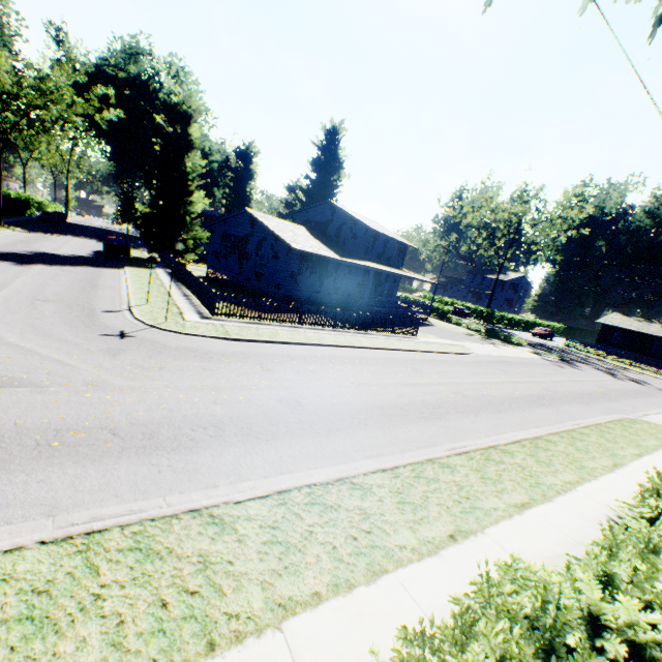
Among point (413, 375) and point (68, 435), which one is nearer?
point (68, 435)

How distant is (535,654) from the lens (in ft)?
10.2

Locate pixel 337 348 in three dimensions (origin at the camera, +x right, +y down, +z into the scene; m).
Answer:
(0.34, 0.86, 16.75)

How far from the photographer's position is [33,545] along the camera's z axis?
154 inches

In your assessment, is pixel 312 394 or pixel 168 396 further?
pixel 312 394

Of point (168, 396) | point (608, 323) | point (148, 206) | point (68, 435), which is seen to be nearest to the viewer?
point (68, 435)

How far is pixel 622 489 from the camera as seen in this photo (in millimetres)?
8727

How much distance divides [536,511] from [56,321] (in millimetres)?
14963

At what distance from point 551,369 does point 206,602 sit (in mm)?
28075

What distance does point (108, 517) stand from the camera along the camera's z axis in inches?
182

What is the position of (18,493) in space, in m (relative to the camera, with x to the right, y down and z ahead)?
(-4.41, 2.30, 4.66)

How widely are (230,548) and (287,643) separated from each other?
135cm

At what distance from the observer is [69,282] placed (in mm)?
17016

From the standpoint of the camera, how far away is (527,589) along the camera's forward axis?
3824 mm

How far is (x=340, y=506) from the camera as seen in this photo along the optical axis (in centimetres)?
573

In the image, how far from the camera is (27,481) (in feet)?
16.1

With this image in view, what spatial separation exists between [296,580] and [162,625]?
154 centimetres

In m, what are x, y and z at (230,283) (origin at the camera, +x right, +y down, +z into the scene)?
(-9.14, -4.27, 30.00)

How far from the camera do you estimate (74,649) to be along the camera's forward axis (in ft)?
10.2

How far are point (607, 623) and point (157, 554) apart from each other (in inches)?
202

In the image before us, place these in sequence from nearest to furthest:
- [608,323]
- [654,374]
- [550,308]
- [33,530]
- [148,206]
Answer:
[33,530] → [148,206] → [654,374] → [608,323] → [550,308]

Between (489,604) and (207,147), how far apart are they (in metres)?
63.4

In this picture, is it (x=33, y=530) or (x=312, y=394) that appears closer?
(x=33, y=530)
